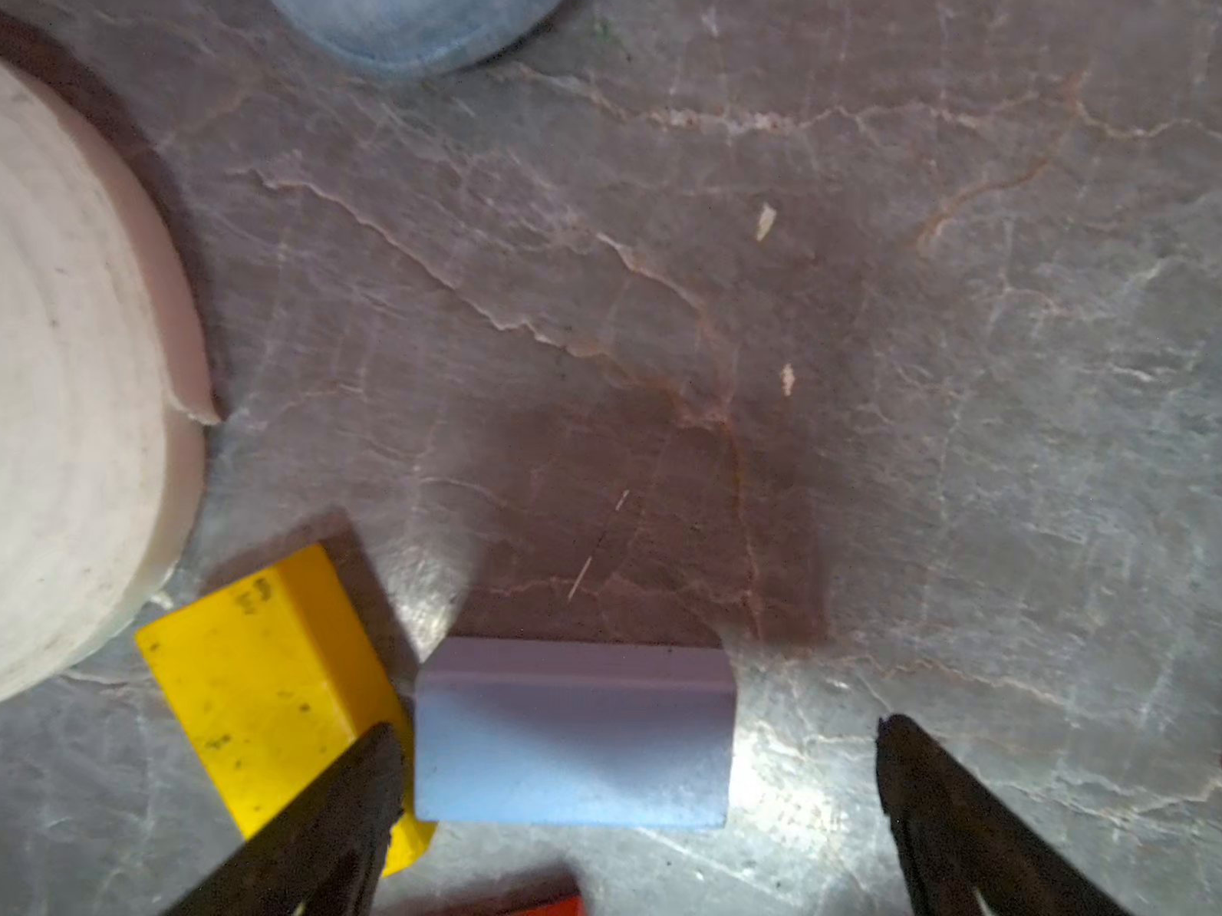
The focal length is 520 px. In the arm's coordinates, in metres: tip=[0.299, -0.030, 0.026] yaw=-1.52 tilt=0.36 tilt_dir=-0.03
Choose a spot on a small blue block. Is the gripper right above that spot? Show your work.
Small blue block: at (556, 732)
Going straight down, the gripper lands at: (640, 736)
Offset right in the image ≈ -0.016 m
Offset up in the image ≈ 0.001 m
Image right, in the arm's axes = (cos(yaw), sin(yaw)) = (cos(-1.52), sin(-1.52)) = (0.051, -0.999)
Image up, in the arm's axes = (-sin(yaw), cos(yaw)) = (0.999, 0.051)
Move = offset right * image right + offset up * image up = -0.016 * (0.051, -0.999) + 0.001 * (0.999, 0.051) = (0.000, 0.016) m
Goal = tip + move = (0.299, -0.030) + (0.000, 0.016) = (0.299, -0.014) m
Length of the move = sqrt(0.000^2 + 0.016^2) = 0.016 m
Lined up (within 0.02 m)? 0.016 < 0.02, so yes
